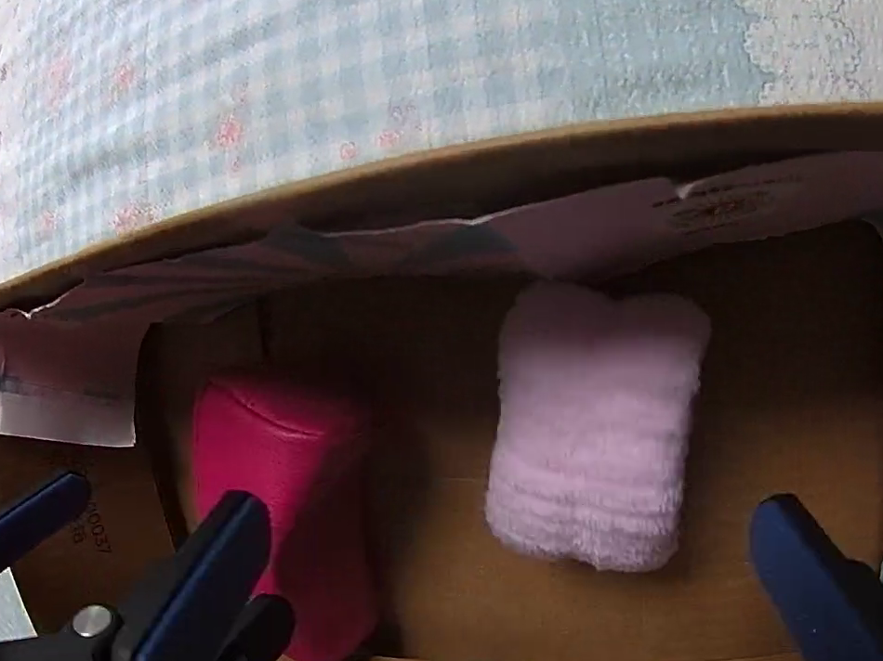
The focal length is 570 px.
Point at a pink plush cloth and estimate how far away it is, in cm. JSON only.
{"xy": [599, 379], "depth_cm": 13.3}
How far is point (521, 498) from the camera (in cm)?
14.3
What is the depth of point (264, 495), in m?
0.15
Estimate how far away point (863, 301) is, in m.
0.14
